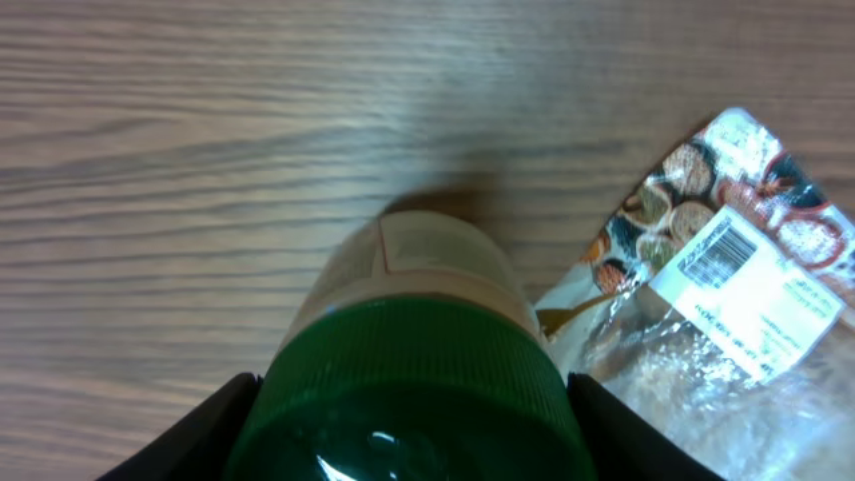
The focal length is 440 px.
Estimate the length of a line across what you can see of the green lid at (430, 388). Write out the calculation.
Actual size ≈ 5.3 cm
Endpoints: (262, 388), (563, 388)
Size in pixels = 563 − 262 = 301 px
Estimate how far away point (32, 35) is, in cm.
16.6
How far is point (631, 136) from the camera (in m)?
0.160
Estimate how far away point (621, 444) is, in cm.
6.9
